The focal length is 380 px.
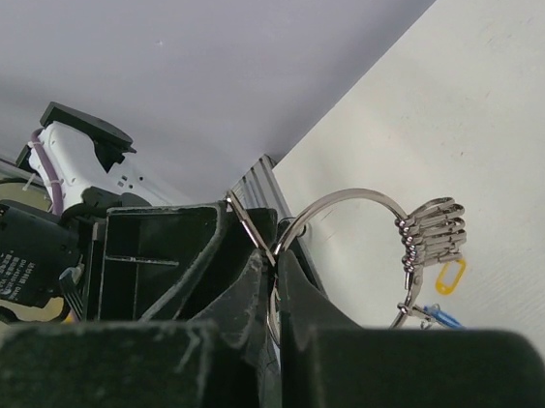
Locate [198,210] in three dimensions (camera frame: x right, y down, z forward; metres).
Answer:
(-0.033, 0.003, 0.168)

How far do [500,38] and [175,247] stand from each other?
1.871 ft

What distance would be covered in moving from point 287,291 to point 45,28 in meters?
0.681

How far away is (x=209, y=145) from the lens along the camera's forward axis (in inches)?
31.71

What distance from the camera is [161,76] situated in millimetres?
688

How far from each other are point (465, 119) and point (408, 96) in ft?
0.394

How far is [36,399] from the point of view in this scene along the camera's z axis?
30 mm

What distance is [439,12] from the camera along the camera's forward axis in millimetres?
640

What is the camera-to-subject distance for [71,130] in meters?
0.467

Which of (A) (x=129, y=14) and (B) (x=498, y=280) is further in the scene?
(A) (x=129, y=14)

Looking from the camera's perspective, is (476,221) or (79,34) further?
(79,34)

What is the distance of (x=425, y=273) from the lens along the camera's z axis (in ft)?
1.525

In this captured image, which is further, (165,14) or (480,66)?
(165,14)

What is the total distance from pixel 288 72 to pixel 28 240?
604 mm

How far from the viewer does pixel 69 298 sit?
24.5 cm

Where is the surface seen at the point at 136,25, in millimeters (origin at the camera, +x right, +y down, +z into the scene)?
(-222, -293, 624)

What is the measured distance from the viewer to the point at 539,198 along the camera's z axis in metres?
0.407

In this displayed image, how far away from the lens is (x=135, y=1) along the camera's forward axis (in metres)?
0.601

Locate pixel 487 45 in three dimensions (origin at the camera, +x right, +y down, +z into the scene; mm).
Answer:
(311, -229, 540)

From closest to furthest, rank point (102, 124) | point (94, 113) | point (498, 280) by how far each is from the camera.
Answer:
point (498, 280) → point (102, 124) → point (94, 113)

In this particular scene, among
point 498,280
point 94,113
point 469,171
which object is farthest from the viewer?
point 94,113

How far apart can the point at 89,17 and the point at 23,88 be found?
17.1 centimetres

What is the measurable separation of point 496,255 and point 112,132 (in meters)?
0.508
